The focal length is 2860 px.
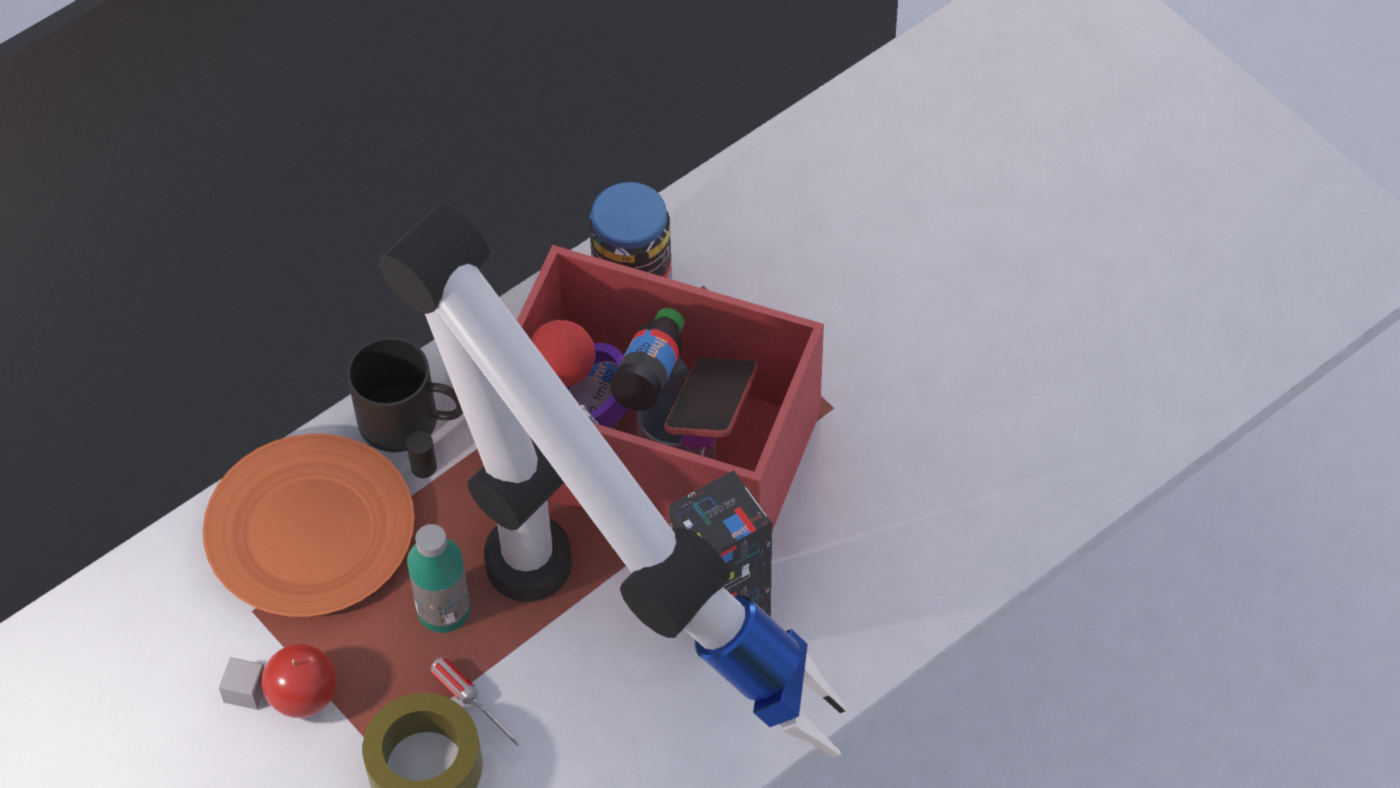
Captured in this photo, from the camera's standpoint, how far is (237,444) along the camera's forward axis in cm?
360.2

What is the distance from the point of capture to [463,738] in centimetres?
282.4

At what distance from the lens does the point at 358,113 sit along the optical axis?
3292mm

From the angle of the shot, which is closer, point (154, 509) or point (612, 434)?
point (612, 434)

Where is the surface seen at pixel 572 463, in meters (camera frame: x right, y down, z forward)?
(-0.115, 0.062, 2.568)

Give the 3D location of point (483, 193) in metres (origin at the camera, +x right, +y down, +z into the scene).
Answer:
(-0.271, -0.251, 3.581)

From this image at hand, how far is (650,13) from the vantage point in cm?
355.3

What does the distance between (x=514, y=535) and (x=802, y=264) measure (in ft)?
1.695

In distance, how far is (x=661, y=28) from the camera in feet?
11.788

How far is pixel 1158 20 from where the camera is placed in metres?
3.370

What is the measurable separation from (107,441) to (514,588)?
714 mm

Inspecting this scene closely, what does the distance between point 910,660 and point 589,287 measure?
0.519 meters

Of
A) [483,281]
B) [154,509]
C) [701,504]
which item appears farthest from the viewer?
[154,509]

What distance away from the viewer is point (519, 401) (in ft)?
8.444

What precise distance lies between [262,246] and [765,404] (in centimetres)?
66.5

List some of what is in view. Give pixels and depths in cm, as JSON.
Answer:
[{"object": "cube", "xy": [242, 683], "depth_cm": 287.4}, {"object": "plate", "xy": [308, 525], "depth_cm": 300.9}]

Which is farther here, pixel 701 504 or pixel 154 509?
pixel 154 509

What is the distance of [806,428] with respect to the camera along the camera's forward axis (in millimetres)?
3023
